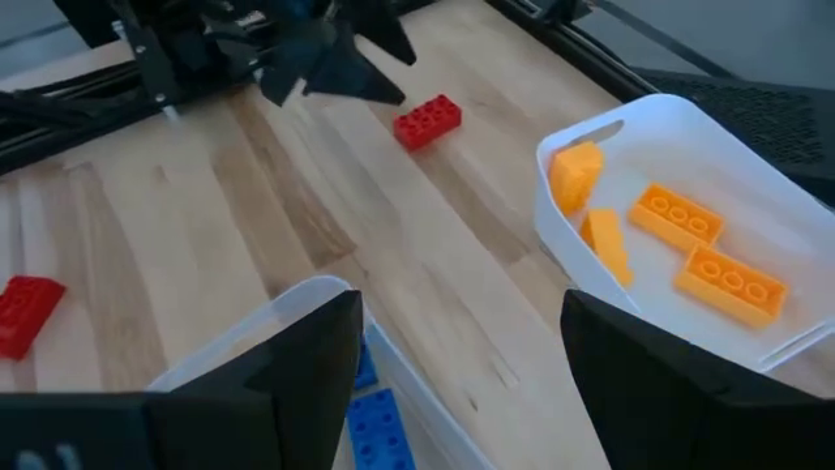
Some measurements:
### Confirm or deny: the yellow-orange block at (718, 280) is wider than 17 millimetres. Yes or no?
yes

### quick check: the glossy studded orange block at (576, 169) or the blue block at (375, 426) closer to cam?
blue block

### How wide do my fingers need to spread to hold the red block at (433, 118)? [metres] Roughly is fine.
0.03

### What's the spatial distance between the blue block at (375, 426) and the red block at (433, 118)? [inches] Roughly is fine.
11

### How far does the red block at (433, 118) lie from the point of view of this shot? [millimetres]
421

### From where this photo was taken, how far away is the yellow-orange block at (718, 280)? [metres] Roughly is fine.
0.30

